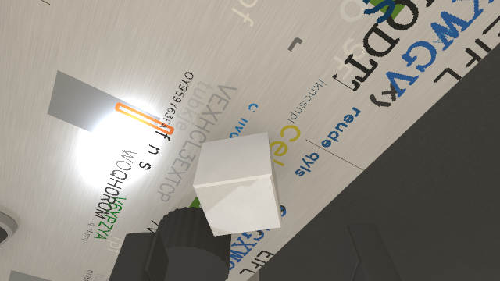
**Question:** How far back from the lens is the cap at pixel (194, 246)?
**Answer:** 15.6 cm

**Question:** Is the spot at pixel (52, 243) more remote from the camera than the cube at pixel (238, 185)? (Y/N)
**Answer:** Y

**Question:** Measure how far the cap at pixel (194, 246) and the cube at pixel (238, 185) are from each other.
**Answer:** 5.7 cm

